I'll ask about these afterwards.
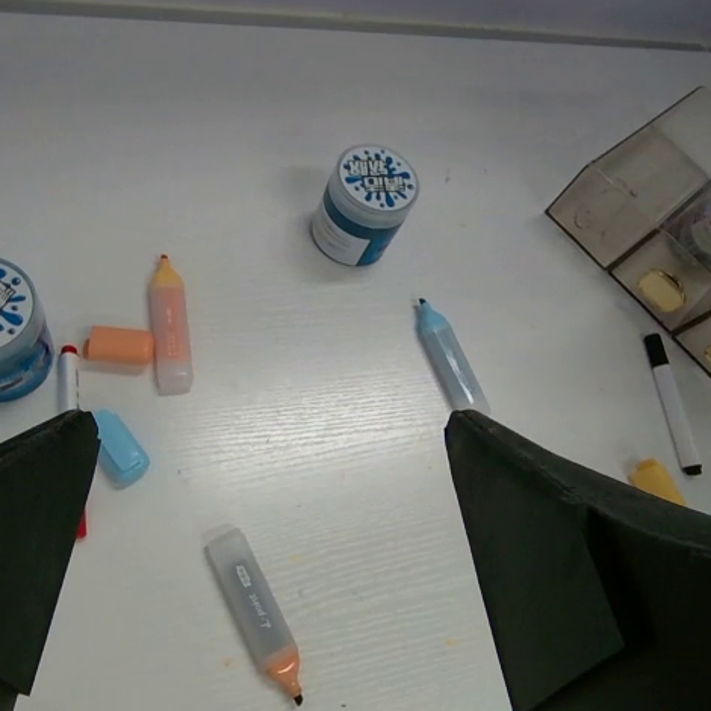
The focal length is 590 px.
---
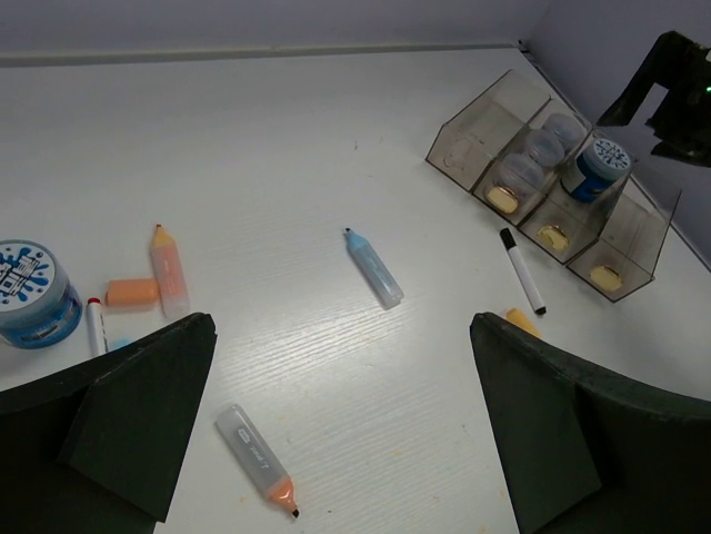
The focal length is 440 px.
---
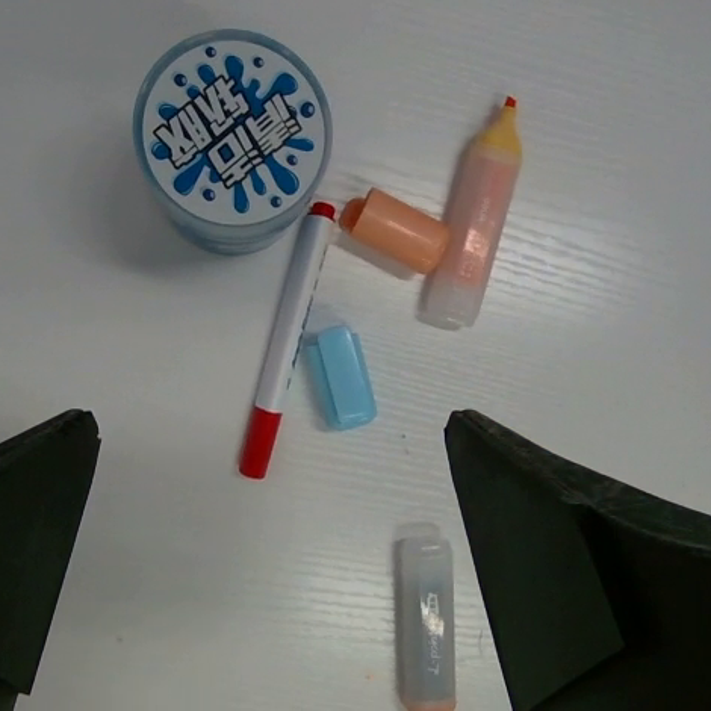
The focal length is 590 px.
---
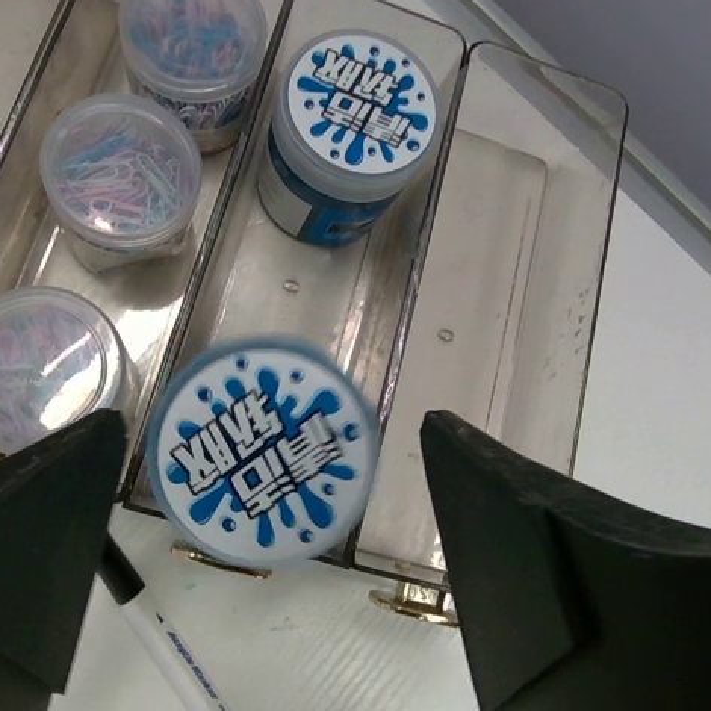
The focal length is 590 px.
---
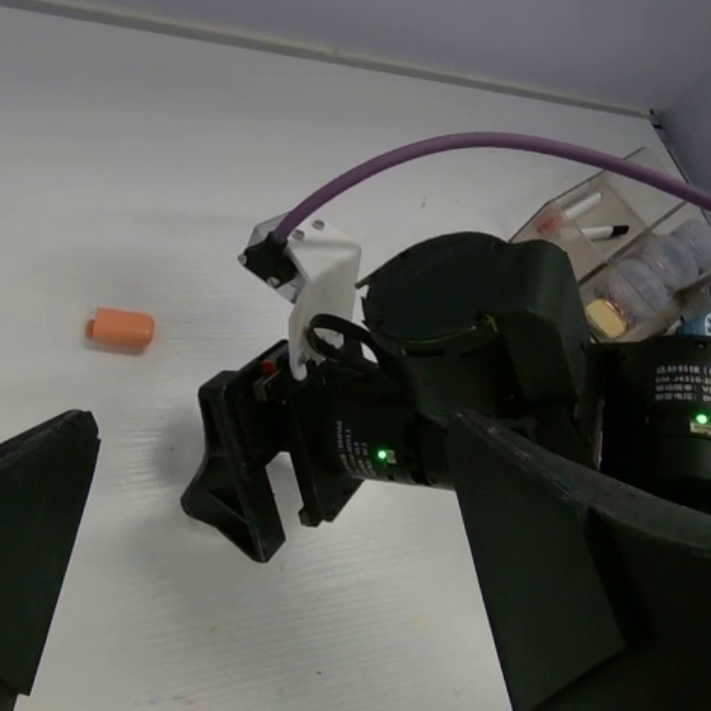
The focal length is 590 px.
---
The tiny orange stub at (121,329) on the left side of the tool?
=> yep
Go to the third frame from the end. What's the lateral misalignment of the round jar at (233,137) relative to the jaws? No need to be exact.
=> 12 mm left
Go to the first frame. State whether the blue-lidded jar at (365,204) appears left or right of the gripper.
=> right
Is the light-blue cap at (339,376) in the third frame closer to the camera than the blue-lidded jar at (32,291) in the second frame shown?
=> yep
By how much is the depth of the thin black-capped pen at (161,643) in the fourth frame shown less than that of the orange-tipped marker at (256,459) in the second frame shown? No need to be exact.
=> 106 mm
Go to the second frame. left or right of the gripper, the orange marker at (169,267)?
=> left
